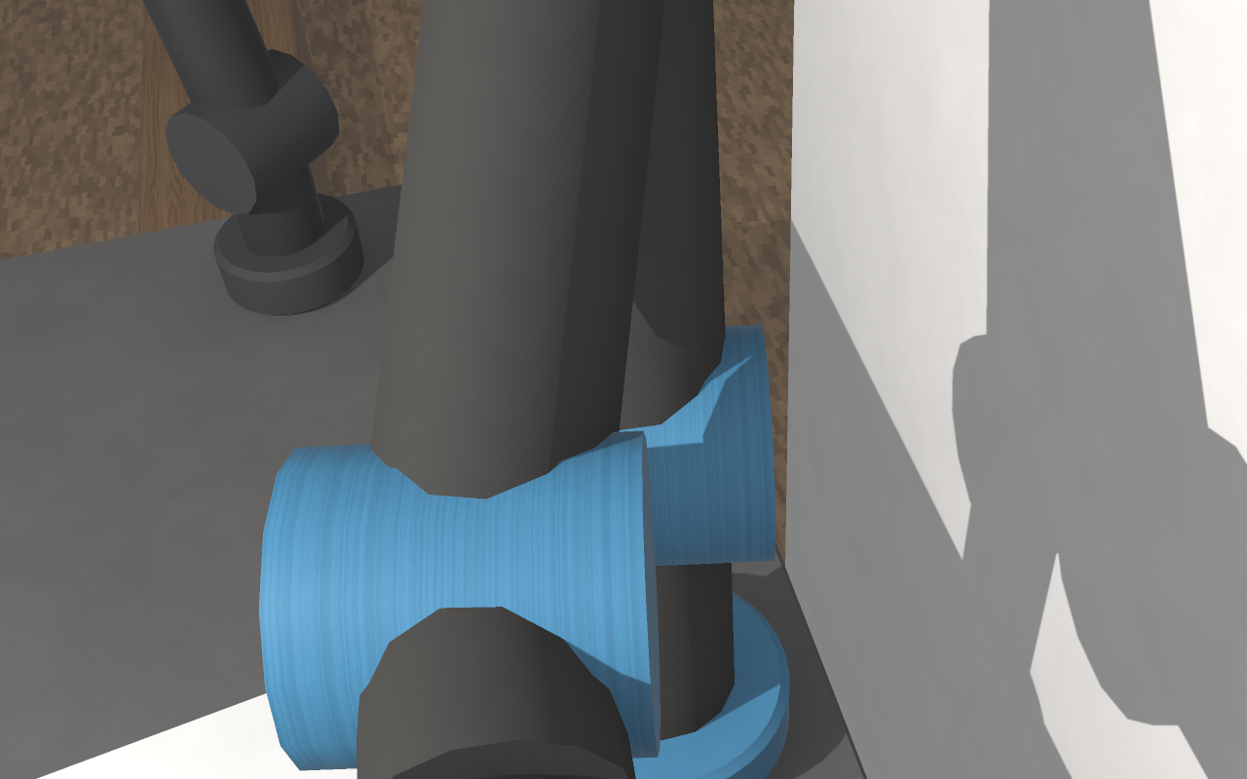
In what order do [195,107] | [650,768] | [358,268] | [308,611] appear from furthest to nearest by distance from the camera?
[358,268], [195,107], [650,768], [308,611]

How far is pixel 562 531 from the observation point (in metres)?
0.367

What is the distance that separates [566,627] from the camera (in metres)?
0.362

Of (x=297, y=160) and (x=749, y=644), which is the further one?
(x=297, y=160)

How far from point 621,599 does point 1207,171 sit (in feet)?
0.929

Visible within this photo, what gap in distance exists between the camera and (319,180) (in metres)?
1.964

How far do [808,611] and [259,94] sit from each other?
2.428ft

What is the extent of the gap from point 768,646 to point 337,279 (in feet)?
1.267

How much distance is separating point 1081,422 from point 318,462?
0.391 metres

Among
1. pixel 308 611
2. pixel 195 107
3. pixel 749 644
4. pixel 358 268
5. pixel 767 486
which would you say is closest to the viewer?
pixel 308 611

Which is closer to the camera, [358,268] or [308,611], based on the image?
[308,611]

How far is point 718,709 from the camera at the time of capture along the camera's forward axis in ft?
2.090

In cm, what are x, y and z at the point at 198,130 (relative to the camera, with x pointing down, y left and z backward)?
(-14.6, 23.9, -81.9)

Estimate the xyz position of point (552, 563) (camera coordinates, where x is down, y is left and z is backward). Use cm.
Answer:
(4.4, 1.8, -36.5)

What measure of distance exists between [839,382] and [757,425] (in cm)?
56.8

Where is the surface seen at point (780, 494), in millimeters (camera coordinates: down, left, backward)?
(120, -181, -1675)

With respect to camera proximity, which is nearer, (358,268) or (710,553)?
(710,553)

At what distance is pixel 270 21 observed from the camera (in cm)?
211.5

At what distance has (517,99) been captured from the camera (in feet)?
1.257

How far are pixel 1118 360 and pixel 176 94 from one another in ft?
5.434

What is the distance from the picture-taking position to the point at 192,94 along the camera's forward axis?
0.820m

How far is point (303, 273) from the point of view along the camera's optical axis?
2.893 ft

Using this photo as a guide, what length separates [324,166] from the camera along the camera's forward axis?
2149mm
